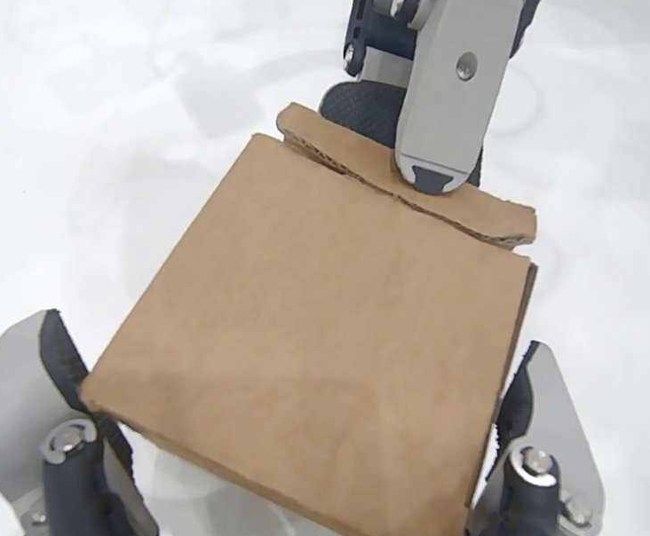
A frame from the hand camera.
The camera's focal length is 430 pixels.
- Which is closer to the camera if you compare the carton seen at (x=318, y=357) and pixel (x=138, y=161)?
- That's the carton seen at (x=318, y=357).
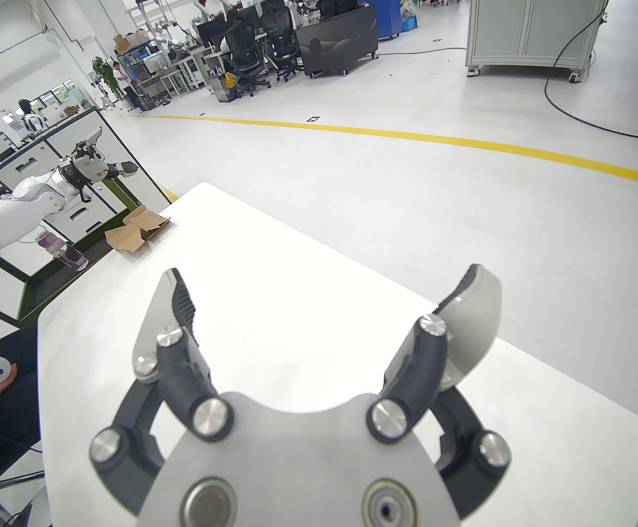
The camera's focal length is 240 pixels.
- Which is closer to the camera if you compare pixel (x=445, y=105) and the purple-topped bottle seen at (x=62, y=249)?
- That's the purple-topped bottle seen at (x=62, y=249).
